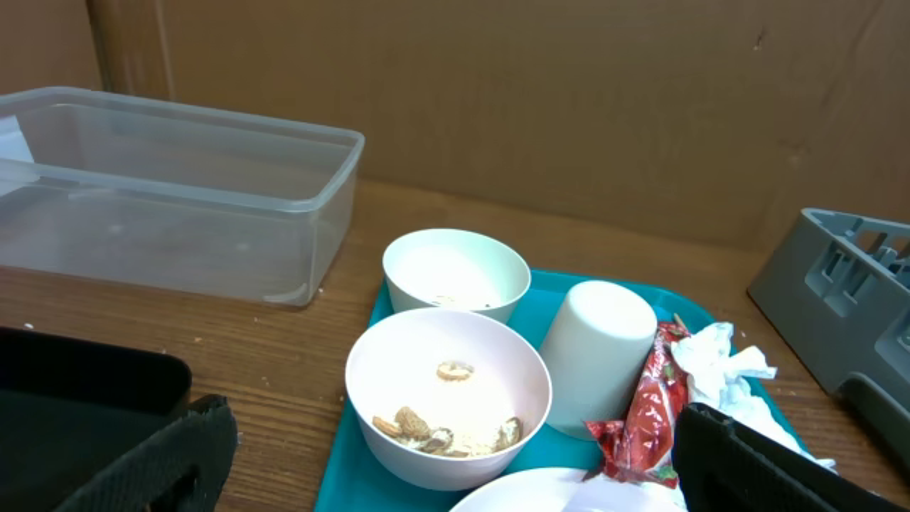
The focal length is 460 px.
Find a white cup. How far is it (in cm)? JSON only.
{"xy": [599, 342], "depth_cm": 27.7}
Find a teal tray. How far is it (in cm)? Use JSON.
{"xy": [361, 488], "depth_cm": 25.0}
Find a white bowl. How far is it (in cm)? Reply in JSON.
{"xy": [424, 336], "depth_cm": 31.1}
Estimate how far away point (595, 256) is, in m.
0.53
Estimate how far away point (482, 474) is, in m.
0.23
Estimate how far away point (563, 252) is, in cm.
53.0
